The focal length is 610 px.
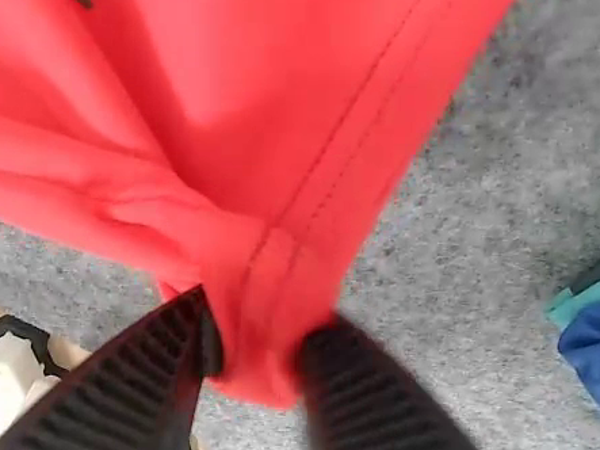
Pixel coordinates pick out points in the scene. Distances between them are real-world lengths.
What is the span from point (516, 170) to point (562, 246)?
0.103 feet

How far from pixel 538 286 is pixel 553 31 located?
8.4 centimetres

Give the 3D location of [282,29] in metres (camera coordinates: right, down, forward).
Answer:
(-0.004, -0.047, 0.145)

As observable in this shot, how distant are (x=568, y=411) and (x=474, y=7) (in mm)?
163

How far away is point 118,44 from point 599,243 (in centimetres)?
14.8

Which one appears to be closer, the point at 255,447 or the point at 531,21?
the point at 531,21

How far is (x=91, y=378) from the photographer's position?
0.097 meters

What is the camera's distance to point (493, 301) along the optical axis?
0.670 feet

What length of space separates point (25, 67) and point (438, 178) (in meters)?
0.117

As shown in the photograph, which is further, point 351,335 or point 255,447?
point 255,447

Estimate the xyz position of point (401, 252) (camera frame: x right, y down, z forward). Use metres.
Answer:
(0.032, 0.009, 0.196)

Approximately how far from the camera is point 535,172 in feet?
0.566

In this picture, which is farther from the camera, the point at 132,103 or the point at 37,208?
the point at 37,208

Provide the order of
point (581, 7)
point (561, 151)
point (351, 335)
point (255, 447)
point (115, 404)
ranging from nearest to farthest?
point (115, 404) < point (351, 335) < point (581, 7) < point (561, 151) < point (255, 447)

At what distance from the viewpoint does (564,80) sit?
0.510 ft

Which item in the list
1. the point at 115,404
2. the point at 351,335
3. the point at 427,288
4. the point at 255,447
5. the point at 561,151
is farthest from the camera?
the point at 255,447

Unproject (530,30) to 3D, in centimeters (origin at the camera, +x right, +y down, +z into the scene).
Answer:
(5.6, -4.7, 14.9)

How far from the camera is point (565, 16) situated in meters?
0.146

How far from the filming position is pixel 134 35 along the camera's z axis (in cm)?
15.2

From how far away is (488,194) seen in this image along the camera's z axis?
179 mm

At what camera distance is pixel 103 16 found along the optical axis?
149 millimetres

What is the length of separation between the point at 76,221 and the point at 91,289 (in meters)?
0.048

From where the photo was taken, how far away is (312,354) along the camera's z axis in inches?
4.38
